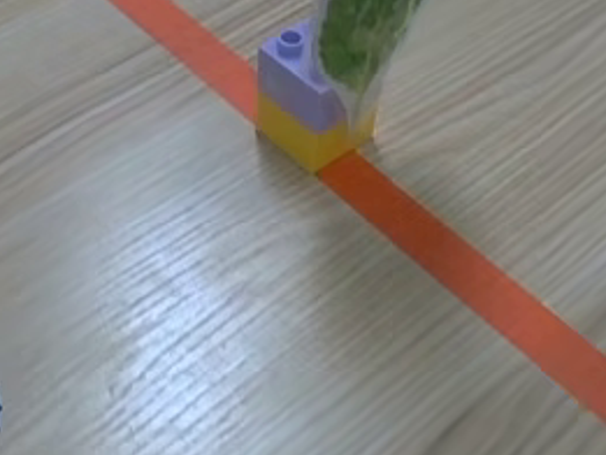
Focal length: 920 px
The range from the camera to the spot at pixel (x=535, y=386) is 11.4 inches.
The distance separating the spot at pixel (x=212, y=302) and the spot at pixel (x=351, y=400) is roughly 2.3 inches.
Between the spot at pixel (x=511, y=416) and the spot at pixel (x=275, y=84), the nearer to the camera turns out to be the spot at pixel (x=511, y=416).
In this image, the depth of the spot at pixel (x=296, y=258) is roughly 12.5 inches.
